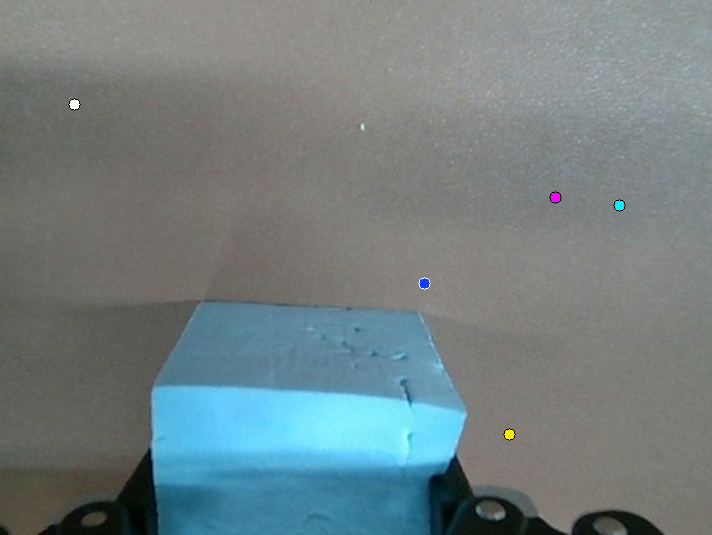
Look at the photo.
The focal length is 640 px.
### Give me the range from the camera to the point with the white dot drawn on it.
6.4 in

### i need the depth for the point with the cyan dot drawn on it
7.0 in

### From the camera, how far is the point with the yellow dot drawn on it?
7.6 in

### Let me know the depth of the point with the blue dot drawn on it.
7.1 in

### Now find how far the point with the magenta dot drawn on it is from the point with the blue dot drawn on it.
1.7 in

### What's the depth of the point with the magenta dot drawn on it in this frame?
6.9 in

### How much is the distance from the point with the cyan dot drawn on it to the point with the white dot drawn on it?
5.9 in

